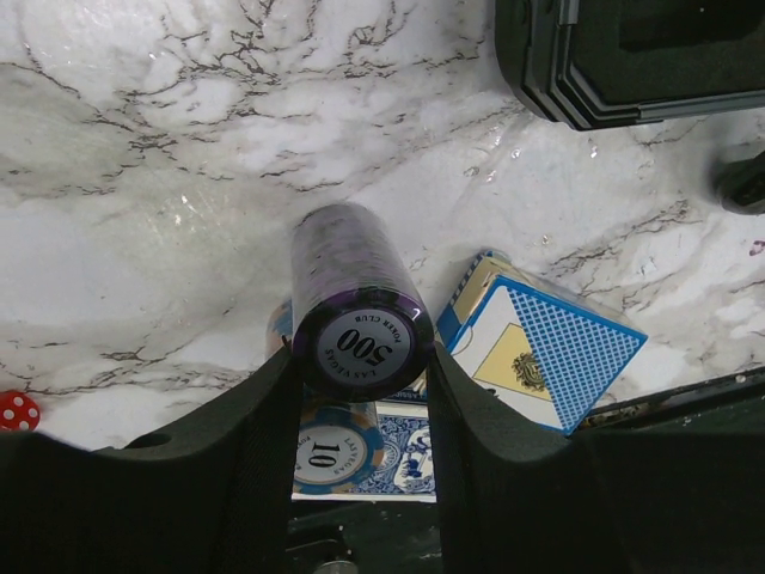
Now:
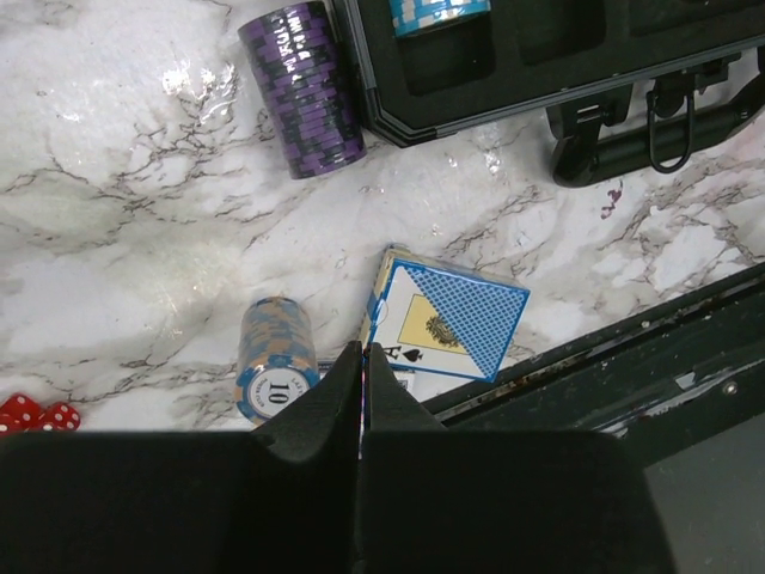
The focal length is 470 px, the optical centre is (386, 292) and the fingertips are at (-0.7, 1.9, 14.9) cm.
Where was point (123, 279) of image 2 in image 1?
[118, 244]
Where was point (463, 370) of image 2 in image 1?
[540, 418]
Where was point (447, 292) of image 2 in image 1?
[551, 326]
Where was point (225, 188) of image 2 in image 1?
[282, 138]
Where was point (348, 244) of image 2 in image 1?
[433, 241]
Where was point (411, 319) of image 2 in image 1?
[497, 353]
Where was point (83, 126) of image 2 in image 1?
[80, 5]
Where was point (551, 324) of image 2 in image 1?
[646, 370]
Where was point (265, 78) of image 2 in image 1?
out of view
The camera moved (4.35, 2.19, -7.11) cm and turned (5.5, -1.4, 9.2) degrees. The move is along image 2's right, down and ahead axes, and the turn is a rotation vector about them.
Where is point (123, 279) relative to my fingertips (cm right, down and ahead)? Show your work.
Match in image 1: (118, 244)
Lens distortion: small
With the camera's turn undone = (118, 244) rotated by (-5.5, 1.4, -9.2) degrees = (133, 331)
Shift in y = 331 - 279 = 52 px
Pixels from centre = 331 - 292 = 39 px
Depth = (focal length * move down - pixels from centre * move ahead) / shift = (470 * 2.19 - 39 * (-7.11)) / 52 = (1029.3 - (-277.29)) / 52 = 1306.59 / 52 = 25.1 cm
Right of the camera = (x - centre x) * depth / focal length = (123 - 386) * 25.1 / 470 = -14.0 cm
Down from the camera = (y - centre y) * depth / focal length = (279 - 292) * 25.1 / 470 = -0.7 cm
Offset = (right, down, depth) - fingertips = (-14.0, -0.7, 25.1) - (-0.7, 1.9, 14.9) = (-13.3, -2.6, 10.2) cm
Between the fingers? no
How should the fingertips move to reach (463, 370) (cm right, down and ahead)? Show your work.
Match in image 1: (540, 418)
Lens distortion: small
With the camera's turn undone = (540, 418) rotated by (-5.5, 1.4, -9.2) degrees = (580, 440)
Shift in x = 580 - 463 = 117 px
Pixels from centre = 580 - 386 = 194 px
Depth = (focal length * move right - pixels from centre * move ahead) / shift = (470 * 4.35 - 194 * (-7.11)) / 117 = (2044.5 - (-1379.34)) / 117 = 3423.84 / 117 = 29.3 cm
Right of the camera = (x - centre x) * depth / focal length = (463 - 386) * 29.3 / 470 = 4.8 cm
Down from the camera = (y - centre y) * depth / focal length = (370 - 292) * 29.3 / 470 = 4.9 cm
Offset = (right, down, depth) - fingertips = (4.8, 4.9, 29.3) - (-0.7, 1.9, 14.9) = (5.5, 3.0, 14.4) cm
Between the fingers? no
